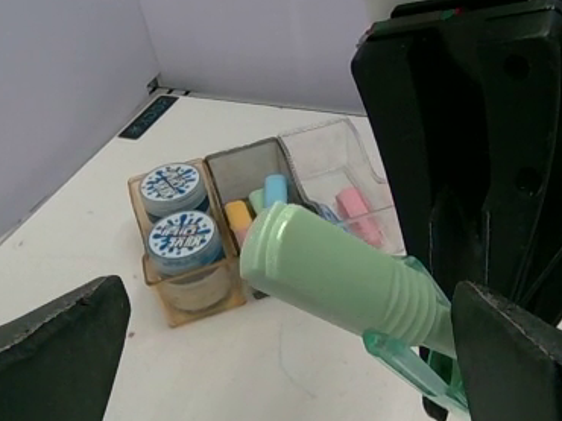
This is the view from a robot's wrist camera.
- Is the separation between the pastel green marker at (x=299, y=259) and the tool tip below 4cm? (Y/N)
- Y
